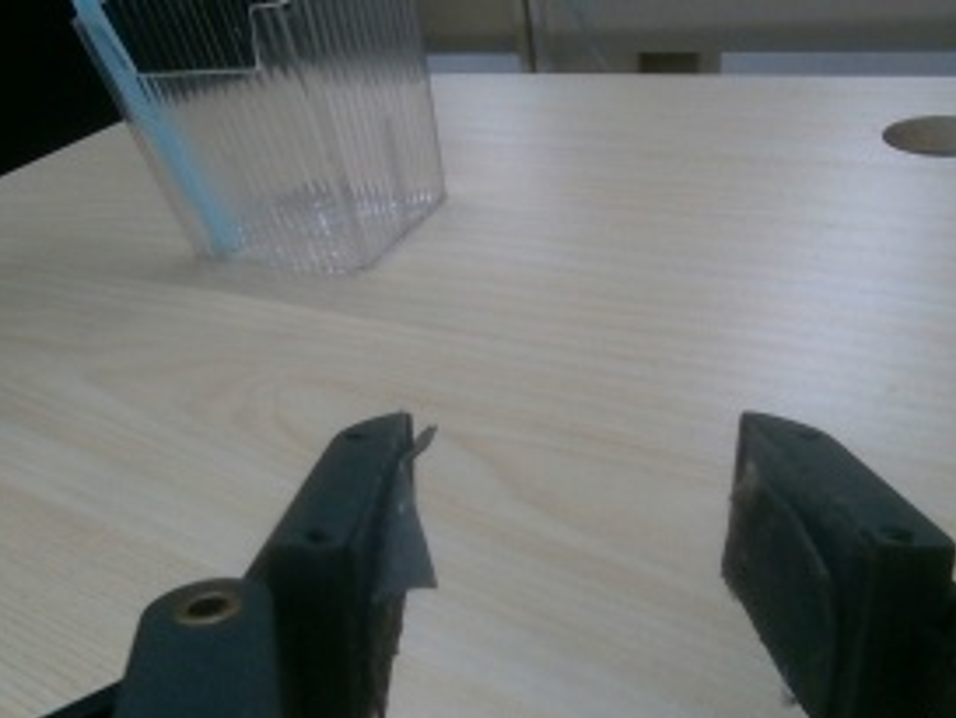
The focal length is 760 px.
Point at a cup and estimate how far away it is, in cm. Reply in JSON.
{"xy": [292, 141], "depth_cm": 28.7}
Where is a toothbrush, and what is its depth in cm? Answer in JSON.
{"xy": [159, 141], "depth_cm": 31.5}
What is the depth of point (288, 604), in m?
0.07
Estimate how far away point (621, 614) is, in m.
0.18
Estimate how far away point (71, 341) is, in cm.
31.4
